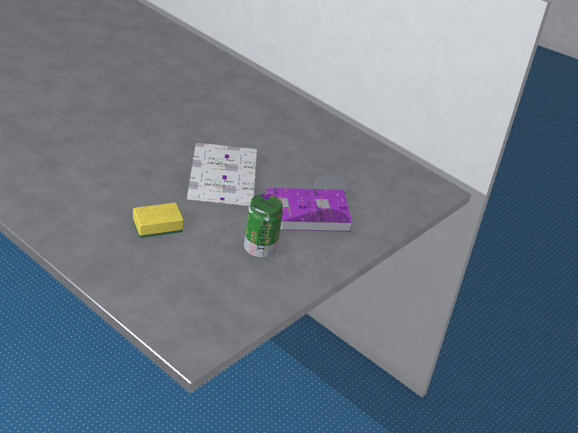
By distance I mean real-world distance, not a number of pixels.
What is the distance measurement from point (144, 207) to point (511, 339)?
1573mm

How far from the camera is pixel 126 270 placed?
197.1cm

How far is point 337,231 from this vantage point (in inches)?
85.20

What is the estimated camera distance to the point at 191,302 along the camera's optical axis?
6.295 ft

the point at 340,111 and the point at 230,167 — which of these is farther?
the point at 340,111

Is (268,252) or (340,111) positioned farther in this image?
(340,111)

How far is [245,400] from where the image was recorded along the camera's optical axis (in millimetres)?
2799

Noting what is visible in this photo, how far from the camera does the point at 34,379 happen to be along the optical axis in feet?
9.06

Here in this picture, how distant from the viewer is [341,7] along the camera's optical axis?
2494 millimetres

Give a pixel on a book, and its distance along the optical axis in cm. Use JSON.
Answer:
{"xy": [313, 209], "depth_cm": 217.4}

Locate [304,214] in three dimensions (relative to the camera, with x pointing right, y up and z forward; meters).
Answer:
(0.036, 0.004, 2.155)

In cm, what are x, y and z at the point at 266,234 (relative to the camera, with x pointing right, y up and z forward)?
(-4.9, -4.0, 200.9)

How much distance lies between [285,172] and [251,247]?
34.5cm

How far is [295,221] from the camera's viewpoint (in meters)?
2.13

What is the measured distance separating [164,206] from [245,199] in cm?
20.5

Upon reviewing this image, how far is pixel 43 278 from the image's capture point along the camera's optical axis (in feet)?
10.17

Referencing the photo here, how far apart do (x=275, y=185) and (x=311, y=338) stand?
2.955 ft

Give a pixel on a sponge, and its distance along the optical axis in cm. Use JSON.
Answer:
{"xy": [157, 220], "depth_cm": 205.5}
